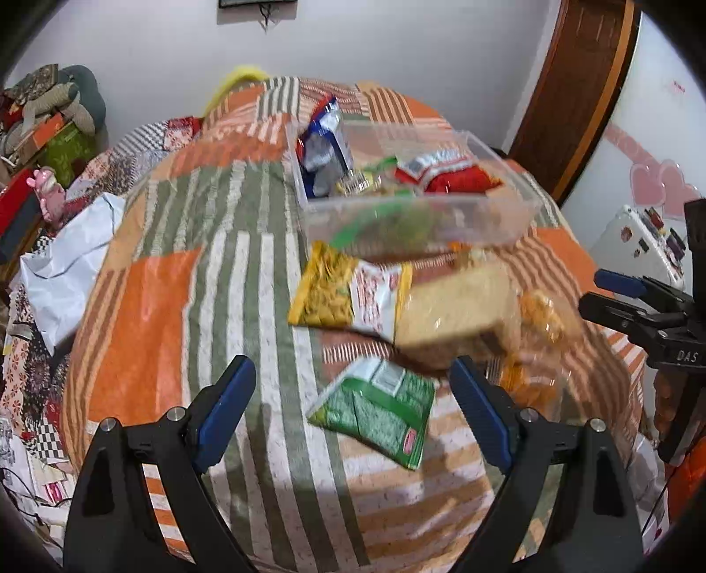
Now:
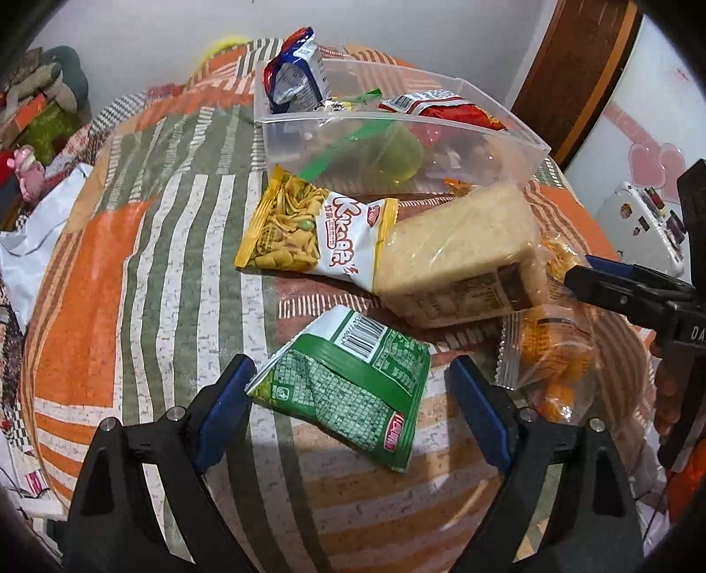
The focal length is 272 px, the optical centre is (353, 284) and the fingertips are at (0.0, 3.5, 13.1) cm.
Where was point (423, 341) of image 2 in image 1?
[430, 377]
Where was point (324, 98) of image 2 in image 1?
[348, 165]
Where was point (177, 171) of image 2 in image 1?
[220, 227]
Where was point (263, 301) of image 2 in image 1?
[311, 349]
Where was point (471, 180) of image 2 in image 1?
[472, 237]
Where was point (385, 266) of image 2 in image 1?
[403, 325]
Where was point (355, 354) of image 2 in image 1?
[385, 389]
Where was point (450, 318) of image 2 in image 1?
[449, 362]
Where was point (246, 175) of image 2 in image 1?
[283, 234]
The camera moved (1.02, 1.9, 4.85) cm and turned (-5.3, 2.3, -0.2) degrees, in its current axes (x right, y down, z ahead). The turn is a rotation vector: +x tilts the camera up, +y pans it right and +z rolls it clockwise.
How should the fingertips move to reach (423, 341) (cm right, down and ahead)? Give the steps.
In image 1: (430, 377)
Lens distortion: small
Corrected for the turn = (430, 377) rotated by (5.3, -2.3, 0.2) degrees = (416, 349)
Shift in y = 349 - 341 = 8 px, too small to triangulate
Depth ~ 13.0 cm
Right of the camera ~ 3.5 cm
Down from the camera ~ 2.8 cm
Offset = (right, down, depth) - fingertips = (3.5, 2.8, 13.0) - (0.0, 3.5, 13.1) = (3.5, -0.7, -0.1) cm
Is that point where the fingertips would close? maybe
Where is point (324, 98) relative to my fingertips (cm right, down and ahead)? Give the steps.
In image 1: (348, 165)
Lens distortion: too large to triangulate
Depth ~ 21.4 cm
Right of the camera ~ -2.8 cm
Down from the camera ~ -17.9 cm
Offset = (right, down, depth) - fingertips = (-2.8, -17.9, 21.4) - (0.0, 3.5, 13.1) = (-2.8, -21.4, 8.3) cm
Is that point where the fingertips would close? no
